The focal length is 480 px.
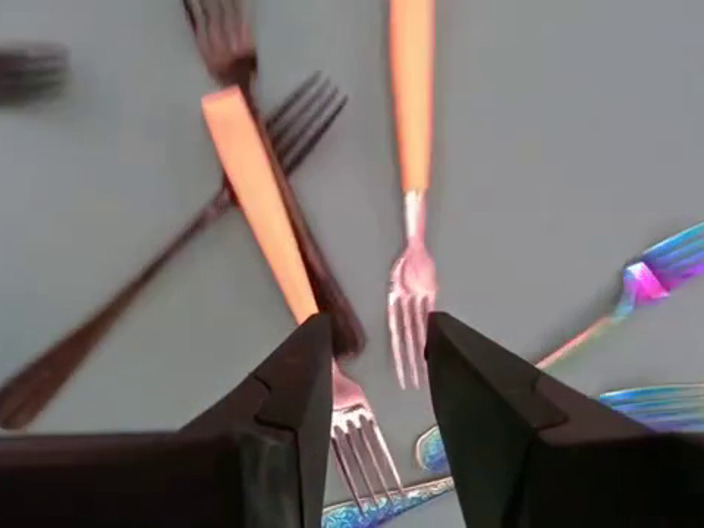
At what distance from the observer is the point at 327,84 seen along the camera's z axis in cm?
23.1

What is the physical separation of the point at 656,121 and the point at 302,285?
0.213 meters

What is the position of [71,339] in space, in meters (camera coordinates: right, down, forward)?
(-0.126, 0.034, 0.205)

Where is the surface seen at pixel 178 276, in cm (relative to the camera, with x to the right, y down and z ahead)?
(-8.1, 0.6, 21.5)

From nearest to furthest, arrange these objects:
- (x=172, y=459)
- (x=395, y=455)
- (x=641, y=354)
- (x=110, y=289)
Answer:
(x=172, y=459) < (x=110, y=289) < (x=395, y=455) < (x=641, y=354)

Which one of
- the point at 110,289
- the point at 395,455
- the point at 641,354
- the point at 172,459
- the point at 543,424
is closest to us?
the point at 172,459

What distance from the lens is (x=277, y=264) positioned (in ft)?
0.705

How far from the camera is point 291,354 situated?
8.2cm

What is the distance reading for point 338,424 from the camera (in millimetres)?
226

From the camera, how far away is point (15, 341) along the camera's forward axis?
0.202 m

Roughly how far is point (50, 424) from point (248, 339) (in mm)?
94

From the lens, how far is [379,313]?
232 mm

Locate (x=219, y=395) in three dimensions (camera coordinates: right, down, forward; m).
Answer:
(-0.062, 0.061, 0.217)

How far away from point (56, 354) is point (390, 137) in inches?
7.31

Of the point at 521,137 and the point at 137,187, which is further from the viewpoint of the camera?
the point at 521,137

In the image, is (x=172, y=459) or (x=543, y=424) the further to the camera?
(x=543, y=424)

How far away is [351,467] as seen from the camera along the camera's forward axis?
22.6cm

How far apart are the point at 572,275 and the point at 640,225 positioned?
1.91 inches

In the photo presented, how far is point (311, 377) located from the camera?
0.238 feet

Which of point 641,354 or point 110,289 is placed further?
point 641,354

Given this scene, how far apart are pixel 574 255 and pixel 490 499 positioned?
206mm

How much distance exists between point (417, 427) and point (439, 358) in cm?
15.2

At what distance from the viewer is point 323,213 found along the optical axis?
0.751 ft
